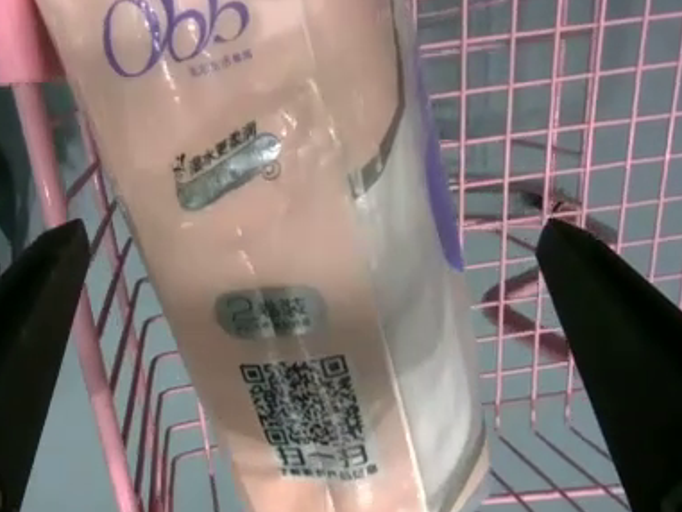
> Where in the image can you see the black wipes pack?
Not in view.
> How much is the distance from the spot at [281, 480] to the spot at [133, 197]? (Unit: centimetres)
8.9
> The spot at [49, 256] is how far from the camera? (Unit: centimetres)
10.8
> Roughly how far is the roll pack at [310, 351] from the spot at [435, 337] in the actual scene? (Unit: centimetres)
3.9
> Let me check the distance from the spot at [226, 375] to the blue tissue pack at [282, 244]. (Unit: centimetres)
Blue tissue pack not visible.
